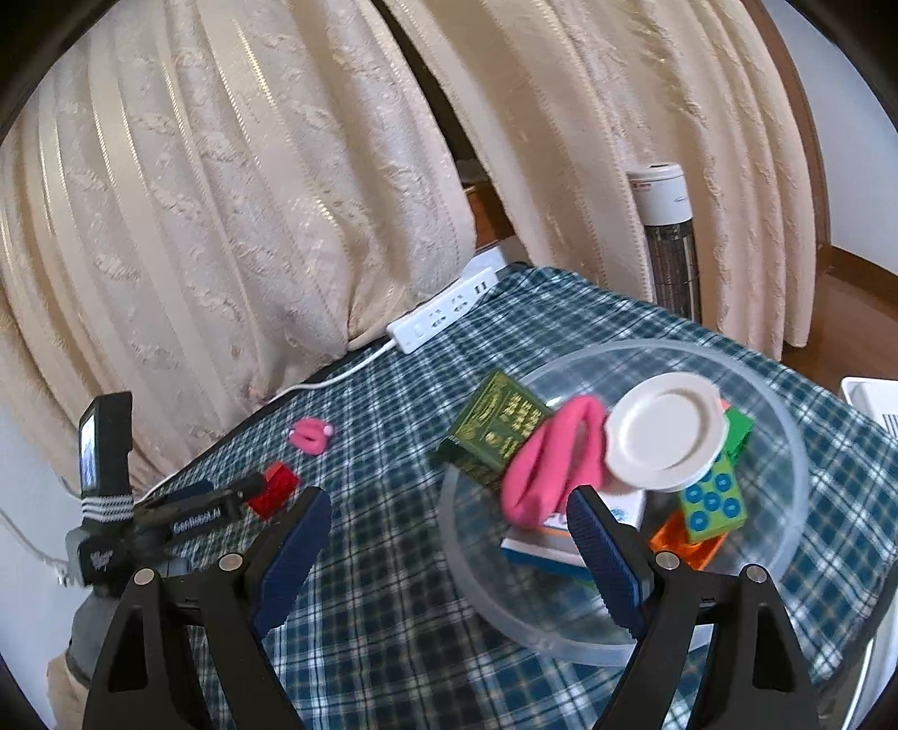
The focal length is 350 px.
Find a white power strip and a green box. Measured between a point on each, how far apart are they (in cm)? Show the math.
White power strip: at (453, 302), depth ≈ 49.2 cm
Green box: at (500, 416), depth ≈ 21.5 cm
Offset in the image plane ≈ 15.0 cm
Depth offset = 49.2 - 21.5 = 27.7 cm
Total distance = sqrt(offset in the image plane^2 + depth offset^2) = sqrt(15.0^2 + 27.7^2) = 31.5 cm
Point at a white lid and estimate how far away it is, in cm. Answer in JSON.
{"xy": [665, 432], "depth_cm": 14.3}
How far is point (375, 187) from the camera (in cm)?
44.7
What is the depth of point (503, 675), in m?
0.135
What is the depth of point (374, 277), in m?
0.535
